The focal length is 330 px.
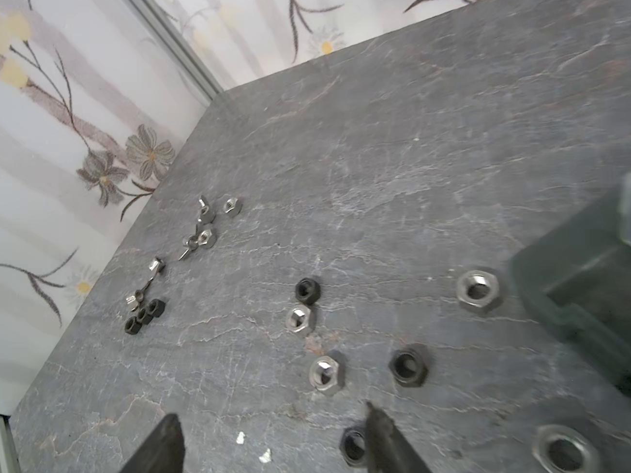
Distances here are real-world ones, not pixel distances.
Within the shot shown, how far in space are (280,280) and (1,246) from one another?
0.51 metres

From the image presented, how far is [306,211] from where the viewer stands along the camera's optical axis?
14.59 inches

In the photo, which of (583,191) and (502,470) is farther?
(583,191)

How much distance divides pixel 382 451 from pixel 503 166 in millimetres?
256

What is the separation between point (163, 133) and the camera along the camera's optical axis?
685mm

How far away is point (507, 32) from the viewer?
36.1cm

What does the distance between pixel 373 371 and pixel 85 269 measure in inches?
23.43

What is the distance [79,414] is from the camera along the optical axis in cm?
38.5

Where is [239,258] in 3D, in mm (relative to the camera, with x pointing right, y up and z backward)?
(-93, -25, -387)

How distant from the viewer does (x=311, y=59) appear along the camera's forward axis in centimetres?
56.3

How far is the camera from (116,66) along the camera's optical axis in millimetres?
599

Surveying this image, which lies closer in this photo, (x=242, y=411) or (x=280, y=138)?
(x=242, y=411)

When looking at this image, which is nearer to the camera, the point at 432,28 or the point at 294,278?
the point at 294,278

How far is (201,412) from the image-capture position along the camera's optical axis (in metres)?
0.30

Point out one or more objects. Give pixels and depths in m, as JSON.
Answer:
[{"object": "black nut", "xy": [354, 446], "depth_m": 0.219}]

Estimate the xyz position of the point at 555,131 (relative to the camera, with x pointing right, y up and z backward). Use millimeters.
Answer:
(178, 74, -278)

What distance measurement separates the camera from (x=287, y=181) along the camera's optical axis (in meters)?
0.42

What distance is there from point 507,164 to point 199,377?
328 millimetres
